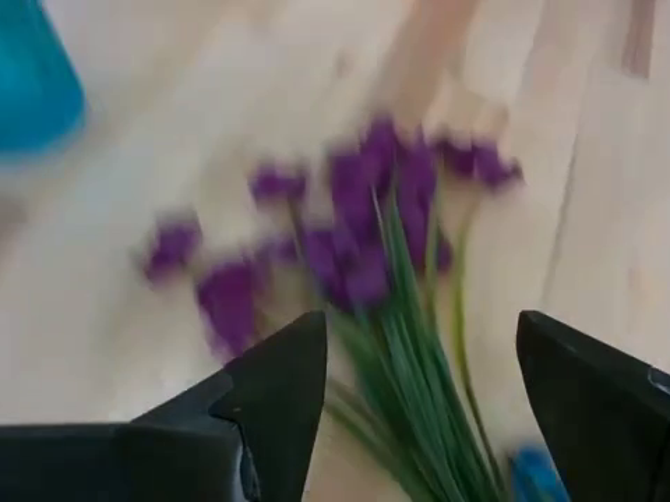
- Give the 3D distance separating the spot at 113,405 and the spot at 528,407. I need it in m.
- It's about 0.165 m.
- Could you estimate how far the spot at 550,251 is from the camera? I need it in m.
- Roughly 0.223 m from the viewpoint.
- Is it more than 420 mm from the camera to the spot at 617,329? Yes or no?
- No.
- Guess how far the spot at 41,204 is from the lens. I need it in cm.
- Depth: 20.4 cm.
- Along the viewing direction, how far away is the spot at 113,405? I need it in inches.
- About 6.8 in.
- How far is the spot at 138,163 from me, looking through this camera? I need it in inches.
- It's 8.6 in away.
